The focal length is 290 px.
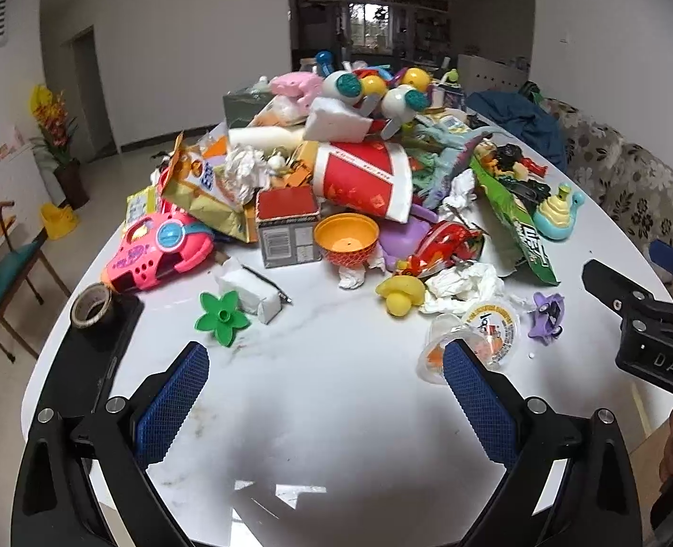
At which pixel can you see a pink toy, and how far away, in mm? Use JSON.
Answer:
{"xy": [159, 251], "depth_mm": 217}

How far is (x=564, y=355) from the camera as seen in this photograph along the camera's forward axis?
18.0 centimetres

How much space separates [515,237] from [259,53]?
322.4 cm

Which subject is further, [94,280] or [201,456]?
[94,280]

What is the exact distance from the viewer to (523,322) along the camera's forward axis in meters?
0.207

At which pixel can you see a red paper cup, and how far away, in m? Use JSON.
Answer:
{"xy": [364, 178], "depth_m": 0.224}

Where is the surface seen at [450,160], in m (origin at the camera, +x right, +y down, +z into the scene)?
(0.114, -0.111, 0.259)

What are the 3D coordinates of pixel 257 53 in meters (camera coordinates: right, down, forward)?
(-0.805, -2.274, 2.318)

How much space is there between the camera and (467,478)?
4.99 inches

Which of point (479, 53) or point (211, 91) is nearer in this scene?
point (211, 91)

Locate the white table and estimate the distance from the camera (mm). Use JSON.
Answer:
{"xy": [325, 383], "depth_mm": 177}

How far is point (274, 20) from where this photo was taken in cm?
207.5

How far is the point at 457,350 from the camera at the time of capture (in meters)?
0.102

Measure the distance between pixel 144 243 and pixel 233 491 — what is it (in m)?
0.210

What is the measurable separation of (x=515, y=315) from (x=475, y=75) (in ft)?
12.155

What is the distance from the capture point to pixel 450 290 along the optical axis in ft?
0.657

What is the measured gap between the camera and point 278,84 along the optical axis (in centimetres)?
27.4

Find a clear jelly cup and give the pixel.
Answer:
[482, 341]

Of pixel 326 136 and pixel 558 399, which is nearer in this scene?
pixel 558 399

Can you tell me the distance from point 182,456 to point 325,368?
112 mm

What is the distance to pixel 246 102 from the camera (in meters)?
0.455
